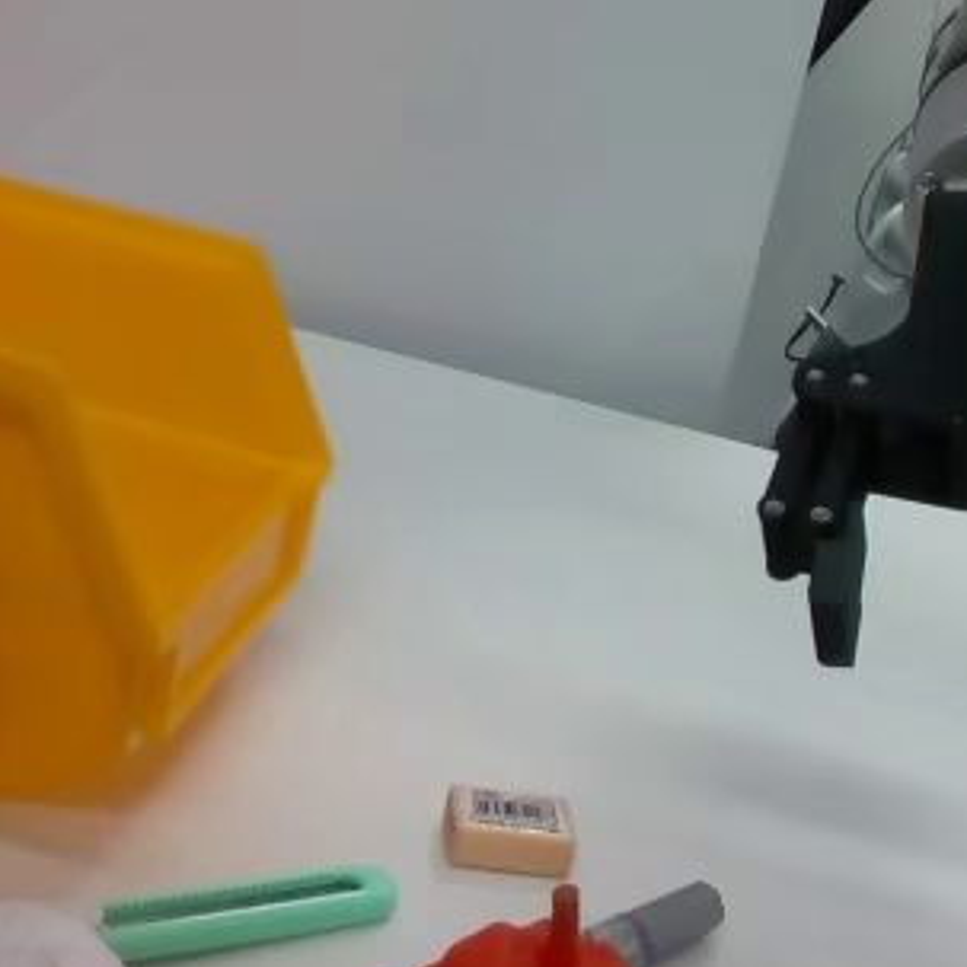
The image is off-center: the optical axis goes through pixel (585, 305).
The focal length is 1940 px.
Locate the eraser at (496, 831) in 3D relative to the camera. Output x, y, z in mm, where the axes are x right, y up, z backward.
(-23, -133, -493)
